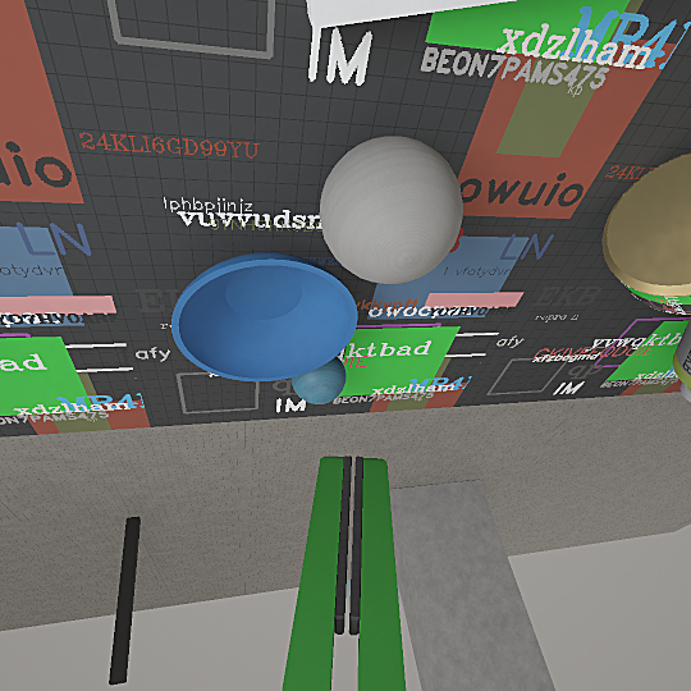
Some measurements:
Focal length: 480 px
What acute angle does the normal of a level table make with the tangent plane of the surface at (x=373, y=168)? 14°
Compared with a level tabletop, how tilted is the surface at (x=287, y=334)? 39°
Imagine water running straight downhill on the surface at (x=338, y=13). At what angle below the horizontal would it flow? 0°
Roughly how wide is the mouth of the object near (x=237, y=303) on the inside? 3.9 inches
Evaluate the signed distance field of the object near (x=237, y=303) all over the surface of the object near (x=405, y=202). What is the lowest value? 0.5 inches
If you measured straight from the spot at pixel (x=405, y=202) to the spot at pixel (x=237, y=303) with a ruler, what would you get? 5.6 inches
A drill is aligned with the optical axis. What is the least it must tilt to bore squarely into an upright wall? 37°
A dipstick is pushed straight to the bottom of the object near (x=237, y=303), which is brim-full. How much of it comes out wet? 1.1 inches
